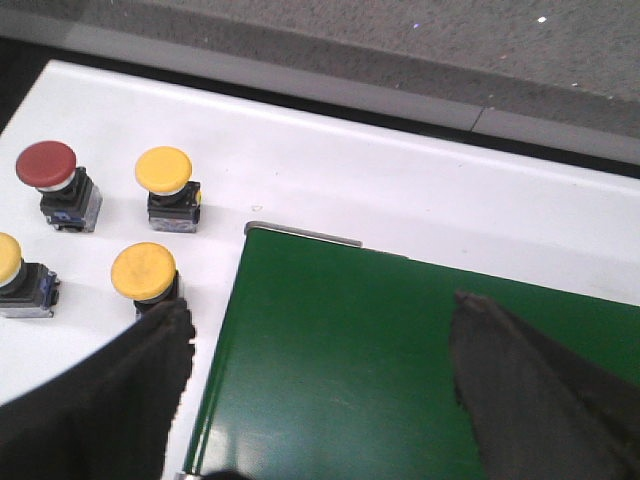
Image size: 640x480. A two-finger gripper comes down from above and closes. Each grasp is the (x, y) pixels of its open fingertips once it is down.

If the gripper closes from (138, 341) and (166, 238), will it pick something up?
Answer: Yes

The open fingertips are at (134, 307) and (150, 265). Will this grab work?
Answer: No

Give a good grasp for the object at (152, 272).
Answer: [[107, 309], [193, 265]]

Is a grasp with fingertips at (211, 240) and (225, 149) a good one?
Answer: No

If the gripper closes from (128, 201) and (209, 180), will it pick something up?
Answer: Yes

